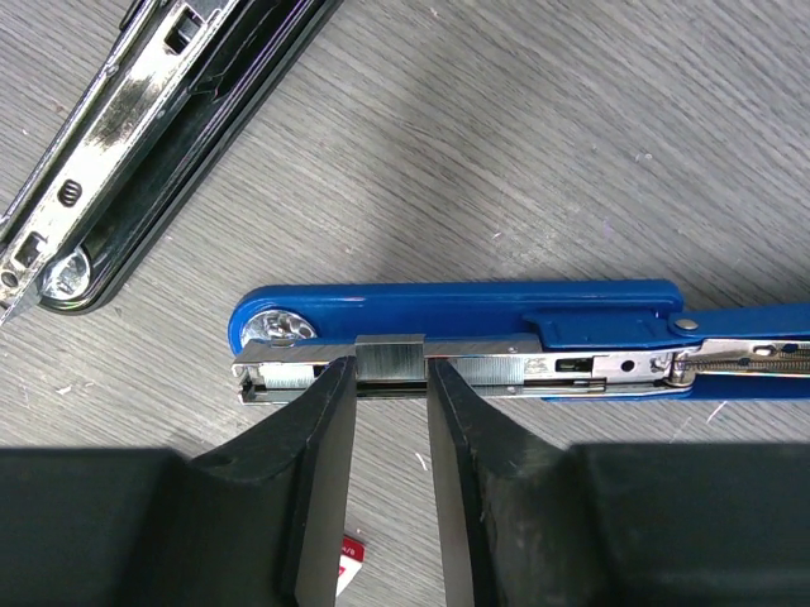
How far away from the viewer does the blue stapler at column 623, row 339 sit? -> 14.3 cm.
